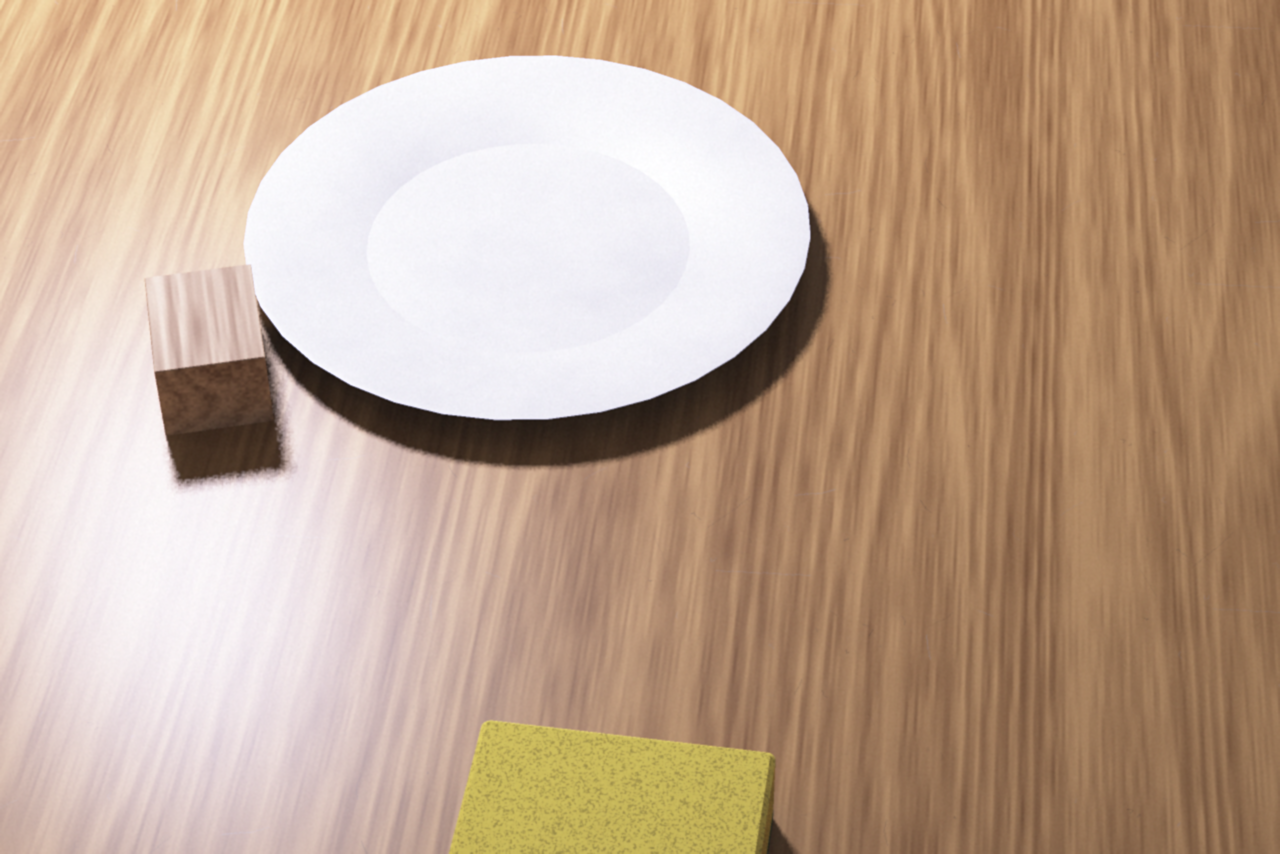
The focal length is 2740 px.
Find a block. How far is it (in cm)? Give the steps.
Position in the image: (208, 349)
Opposite edges: (196, 271), (218, 427)
Size in the image = sqrt((218 - 196)^2 + (427 - 271)^2) = 158 px
True size ≈ 6.9 cm
Distance = focal length * true size / size in the image = 2740 * 6.9 / 158 = 119.7 cm
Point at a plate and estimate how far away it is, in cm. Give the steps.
Position in the image: (527, 237)
Opposite edges: (245, 237), (809, 237)
Size in the image = 809 - 245 = 564 px
True size ≈ 25.0 cm
Distance = focal length * true size / size in the image = 2740 * 25.0 / 564 = 121.5 cm
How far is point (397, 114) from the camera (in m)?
1.28
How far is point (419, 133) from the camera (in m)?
1.28
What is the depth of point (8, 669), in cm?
105.5
